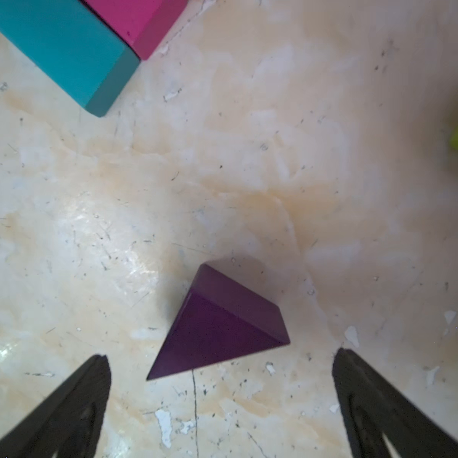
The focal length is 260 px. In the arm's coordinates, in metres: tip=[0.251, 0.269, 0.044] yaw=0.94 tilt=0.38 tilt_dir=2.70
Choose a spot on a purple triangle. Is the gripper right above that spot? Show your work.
Purple triangle: pixel (228, 323)
Where the gripper would land: (222, 361)
Offset right in the picture ≈ 0.002 m
Offset up in the picture ≈ 0.015 m
Picture right, in the arm's axes = (cos(yaw), sin(yaw)) = (cos(0.94), sin(0.94)) = (0.590, 0.808)
Picture up, in the arm's axes = (-sin(yaw), cos(yaw)) = (-0.808, 0.590)
Move = offset right × picture right + offset up × picture up = 0.002 × (0.590, 0.808) + 0.015 × (-0.808, 0.590) = (-0.011, 0.010) m
New position = tip + move = (0.251, 0.269) + (-0.011, 0.010) = (0.240, 0.279) m
Length of the move = √((-0.011)² + 0.010²) = 0.015 m
Lined up (within 0.02 m)? 0.015 < 0.02, so yes
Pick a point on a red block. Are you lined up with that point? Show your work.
Red block: pixel (141, 20)
Where the gripper would land: (222, 361)
Offset right in the picture ≈ -0.032 m
Offset up in the picture ≈ 0.122 m
Picture right, in the arm's axes = (cos(yaw), sin(yaw)) = (cos(0.94), sin(0.94)) = (0.590, 0.808)
Picture up, in the arm's axes = (-sin(yaw), cos(yaw)) = (-0.808, 0.590)
Move = offset right × picture right + offset up × picture up = -0.032 × (0.590, 0.808) + 0.122 × (-0.808, 0.590) = (-0.117, 0.046) m
New position = tip + move = (0.251, 0.269) + (-0.117, 0.046) = (0.134, 0.315) m
Length of the move = √((-0.117)² + 0.046²) = 0.126 m
Lined up (within 0.02 m)? 0.126 ≥ 0.02, so no
